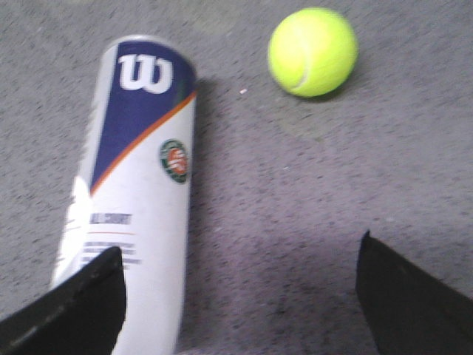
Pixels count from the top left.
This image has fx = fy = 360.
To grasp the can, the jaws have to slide left.
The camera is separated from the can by 21 centimetres.
